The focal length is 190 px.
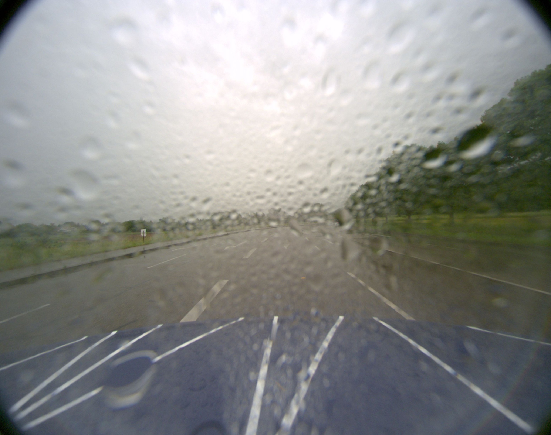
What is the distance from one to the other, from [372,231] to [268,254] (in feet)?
76.3

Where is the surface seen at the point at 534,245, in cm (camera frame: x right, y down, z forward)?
(1209, 121, 908)

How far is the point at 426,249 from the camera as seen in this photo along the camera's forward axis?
9.93 meters

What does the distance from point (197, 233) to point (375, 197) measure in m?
34.5

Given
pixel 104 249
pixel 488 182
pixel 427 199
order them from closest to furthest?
pixel 104 249 → pixel 488 182 → pixel 427 199

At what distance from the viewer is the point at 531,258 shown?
9.17m

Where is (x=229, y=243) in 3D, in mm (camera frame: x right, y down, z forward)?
(-3726, 1846, 15304)

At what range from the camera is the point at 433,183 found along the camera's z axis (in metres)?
20.4

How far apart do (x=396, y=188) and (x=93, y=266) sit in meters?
34.6

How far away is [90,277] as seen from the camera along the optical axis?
6.83 meters

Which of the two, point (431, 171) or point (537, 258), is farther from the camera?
point (431, 171)

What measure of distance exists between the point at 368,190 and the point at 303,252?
147ft

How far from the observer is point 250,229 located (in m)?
36.5

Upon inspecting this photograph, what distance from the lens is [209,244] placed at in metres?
15.4

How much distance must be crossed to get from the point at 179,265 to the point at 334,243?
9328 millimetres

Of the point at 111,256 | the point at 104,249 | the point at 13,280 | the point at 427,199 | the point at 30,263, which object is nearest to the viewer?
the point at 13,280

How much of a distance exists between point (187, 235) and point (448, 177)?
2857cm

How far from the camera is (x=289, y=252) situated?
32.9 ft

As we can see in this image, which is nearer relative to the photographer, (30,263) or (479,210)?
(30,263)

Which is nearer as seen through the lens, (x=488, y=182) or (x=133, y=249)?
(x=133, y=249)

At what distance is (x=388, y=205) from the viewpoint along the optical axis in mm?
39611

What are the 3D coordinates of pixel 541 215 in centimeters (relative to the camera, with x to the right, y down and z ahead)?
(4866, -78, 3558)

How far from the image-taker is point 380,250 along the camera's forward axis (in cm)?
990
